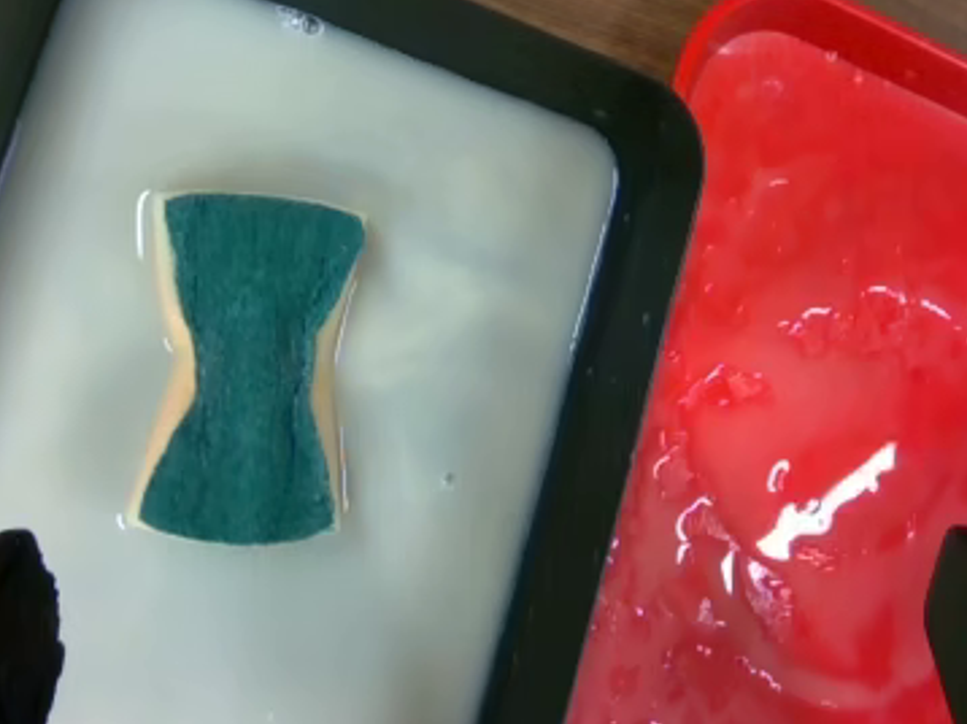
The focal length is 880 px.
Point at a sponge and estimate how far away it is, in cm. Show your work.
Location: (255, 401)
Edges: (238, 545), (254, 196)
Span in the image = sqrt((254 - 238)**2 + (545 - 196)**2) = 349 px
Real span ~ 8.7 cm
Distance = focal length * real span / span in the image = 880 * 8.7 / 349 = 21.9 cm
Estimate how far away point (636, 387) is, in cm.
24.8
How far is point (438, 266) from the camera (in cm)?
26.4
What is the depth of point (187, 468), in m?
0.215
